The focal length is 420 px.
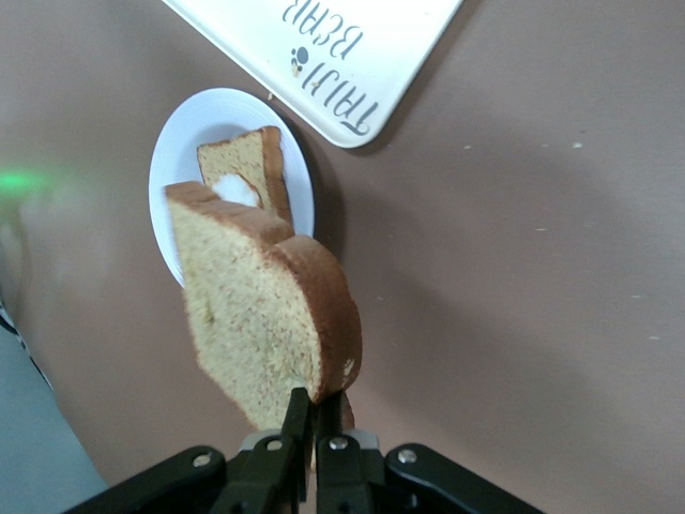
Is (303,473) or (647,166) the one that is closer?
(303,473)

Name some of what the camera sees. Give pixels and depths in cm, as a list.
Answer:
- plate [177,161]: 42.6 cm

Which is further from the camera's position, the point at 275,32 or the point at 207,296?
the point at 275,32

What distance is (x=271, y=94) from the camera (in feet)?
1.27

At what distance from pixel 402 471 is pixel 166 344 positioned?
49.8 centimetres

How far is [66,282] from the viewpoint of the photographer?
2.152 feet

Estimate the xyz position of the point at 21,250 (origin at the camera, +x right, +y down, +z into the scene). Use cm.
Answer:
(-56.9, -1.5, 72.3)

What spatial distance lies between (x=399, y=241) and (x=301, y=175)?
0.10 metres

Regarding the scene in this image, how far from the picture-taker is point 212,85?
1.397 ft

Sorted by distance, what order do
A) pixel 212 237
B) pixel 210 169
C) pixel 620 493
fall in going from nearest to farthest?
pixel 212 237
pixel 620 493
pixel 210 169

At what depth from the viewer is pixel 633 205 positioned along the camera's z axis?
0.857 ft

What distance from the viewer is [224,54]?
411 millimetres

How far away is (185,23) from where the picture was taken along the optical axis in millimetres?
433

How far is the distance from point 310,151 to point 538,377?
0.871 feet

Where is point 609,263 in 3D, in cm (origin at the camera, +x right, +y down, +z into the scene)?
(17.6, 0.4, 27.3)

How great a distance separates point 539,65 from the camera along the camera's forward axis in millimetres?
276

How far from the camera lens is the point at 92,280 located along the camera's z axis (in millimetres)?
613

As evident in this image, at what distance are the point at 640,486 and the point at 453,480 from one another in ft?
0.91
